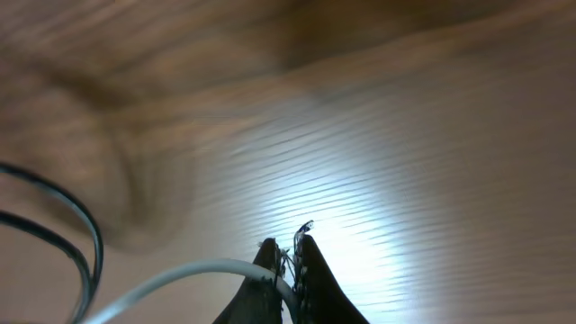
Quick one: depth of the spot at pixel <273, 274>, in m?
0.073 metres
Estimate the true distance between the spot at pixel <273, 274> and the spot at pixel <482, 48>. [m]
0.139 metres
Given the spot at pixel <224, 250> and the spot at pixel <270, 143>, return the one closer to the camera.
The spot at pixel <270, 143>
